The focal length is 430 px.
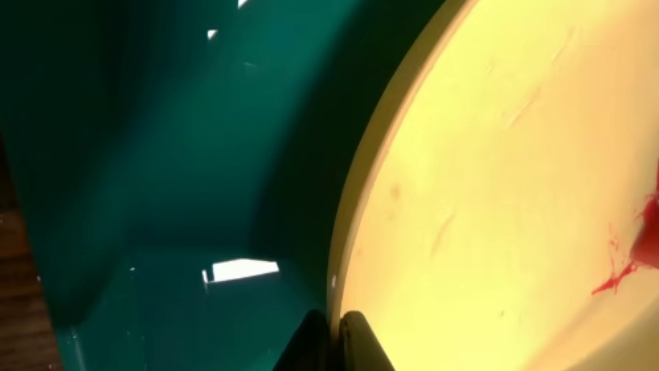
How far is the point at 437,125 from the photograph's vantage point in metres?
0.096

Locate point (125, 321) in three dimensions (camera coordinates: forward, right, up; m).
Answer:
(0.102, -0.048, -0.032)

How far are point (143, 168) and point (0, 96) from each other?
2.7cm

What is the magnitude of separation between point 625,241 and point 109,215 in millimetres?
152

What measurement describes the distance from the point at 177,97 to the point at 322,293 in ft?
0.206

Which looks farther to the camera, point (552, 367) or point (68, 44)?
point (552, 367)

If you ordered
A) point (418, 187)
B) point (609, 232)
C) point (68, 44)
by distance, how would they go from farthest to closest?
point (609, 232) > point (418, 187) > point (68, 44)

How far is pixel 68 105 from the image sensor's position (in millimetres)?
80

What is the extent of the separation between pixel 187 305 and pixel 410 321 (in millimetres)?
57

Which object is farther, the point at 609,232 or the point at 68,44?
the point at 609,232

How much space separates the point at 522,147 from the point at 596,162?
2.9cm

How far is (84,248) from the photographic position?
9.2 cm

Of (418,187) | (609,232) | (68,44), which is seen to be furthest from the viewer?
(609,232)

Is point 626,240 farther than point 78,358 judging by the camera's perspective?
Yes

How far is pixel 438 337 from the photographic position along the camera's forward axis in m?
0.122

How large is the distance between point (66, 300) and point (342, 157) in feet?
0.228

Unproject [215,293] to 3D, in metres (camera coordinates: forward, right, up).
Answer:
(0.106, -0.028, -0.026)

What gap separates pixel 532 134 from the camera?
0.107 meters

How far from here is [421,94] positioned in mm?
92

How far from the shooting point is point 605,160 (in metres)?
0.121

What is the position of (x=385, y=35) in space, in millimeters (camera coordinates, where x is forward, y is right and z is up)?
(90, 12, 32)

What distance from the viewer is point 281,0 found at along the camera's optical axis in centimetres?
8.3

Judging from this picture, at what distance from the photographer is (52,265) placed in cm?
9.3
